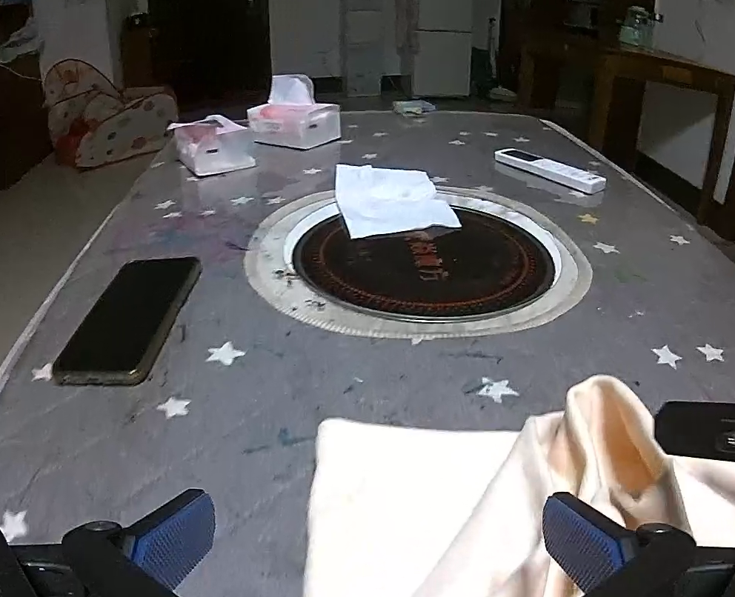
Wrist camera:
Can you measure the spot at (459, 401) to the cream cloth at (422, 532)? roughly 4.1 in
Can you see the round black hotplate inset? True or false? True.
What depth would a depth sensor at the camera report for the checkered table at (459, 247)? I'd need a view that shows the checkered table, and this one doesn't.
